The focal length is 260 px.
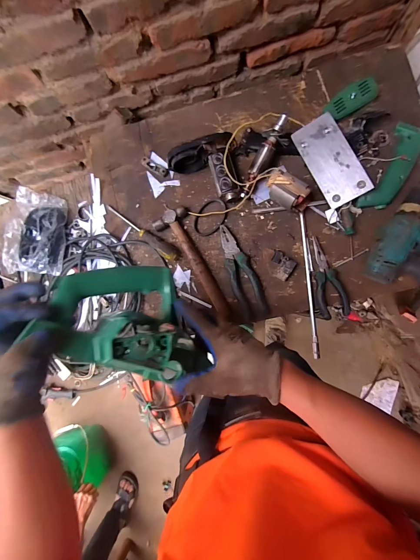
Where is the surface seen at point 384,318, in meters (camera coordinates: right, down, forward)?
(0.823, 0.180, 1.221)

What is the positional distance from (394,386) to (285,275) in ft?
3.77

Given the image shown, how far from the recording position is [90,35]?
0.52 metres

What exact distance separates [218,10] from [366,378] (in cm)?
147.6

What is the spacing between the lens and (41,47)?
1.679 ft

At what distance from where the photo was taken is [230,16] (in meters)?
0.55

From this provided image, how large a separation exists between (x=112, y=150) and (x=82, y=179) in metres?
0.10

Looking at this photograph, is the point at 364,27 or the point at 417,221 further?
the point at 364,27

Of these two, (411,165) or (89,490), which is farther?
(89,490)

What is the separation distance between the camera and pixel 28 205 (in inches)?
22.40

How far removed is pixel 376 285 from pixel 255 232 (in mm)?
246

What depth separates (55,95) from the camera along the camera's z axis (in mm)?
629

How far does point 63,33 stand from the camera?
501 mm

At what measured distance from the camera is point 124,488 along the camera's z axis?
1354mm

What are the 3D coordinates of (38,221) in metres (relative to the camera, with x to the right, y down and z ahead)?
(-0.370, -0.126, 0.556)

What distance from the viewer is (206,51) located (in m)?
0.61

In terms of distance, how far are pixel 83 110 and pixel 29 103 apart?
12.0cm

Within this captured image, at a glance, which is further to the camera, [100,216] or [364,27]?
[364,27]

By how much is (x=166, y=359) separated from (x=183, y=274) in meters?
0.25

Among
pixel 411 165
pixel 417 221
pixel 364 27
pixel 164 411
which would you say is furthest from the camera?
pixel 164 411

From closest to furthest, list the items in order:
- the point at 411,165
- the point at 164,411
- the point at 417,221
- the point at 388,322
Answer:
1. the point at 417,221
2. the point at 411,165
3. the point at 164,411
4. the point at 388,322

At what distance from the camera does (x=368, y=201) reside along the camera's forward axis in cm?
48.4

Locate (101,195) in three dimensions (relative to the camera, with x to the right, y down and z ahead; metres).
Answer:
(-0.234, -0.184, 0.561)
